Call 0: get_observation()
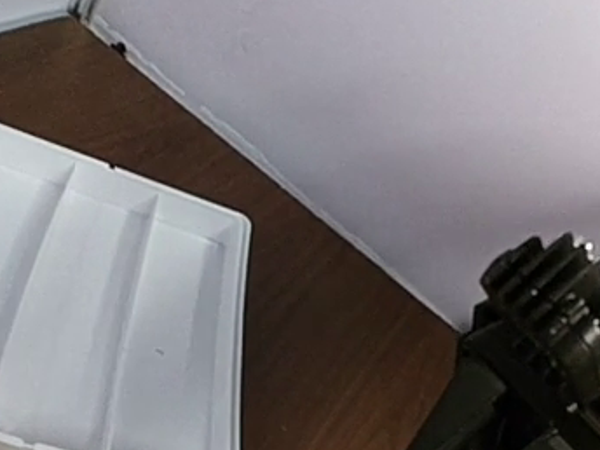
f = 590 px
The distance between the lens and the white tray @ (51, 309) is 42 cm.
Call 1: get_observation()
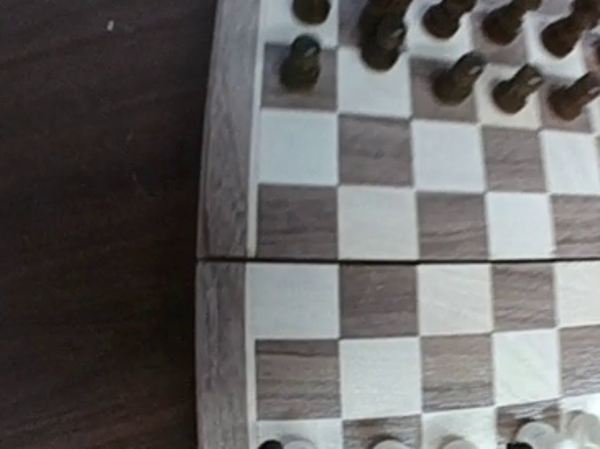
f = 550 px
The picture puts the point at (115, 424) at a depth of 21 cm.
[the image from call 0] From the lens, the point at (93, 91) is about 63 cm away.
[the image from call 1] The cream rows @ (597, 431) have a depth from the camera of 19 cm.
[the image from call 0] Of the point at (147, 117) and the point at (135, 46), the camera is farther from the point at (135, 46).
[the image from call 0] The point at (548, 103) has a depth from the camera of 57 cm.
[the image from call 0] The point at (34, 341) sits 39 cm from the camera.
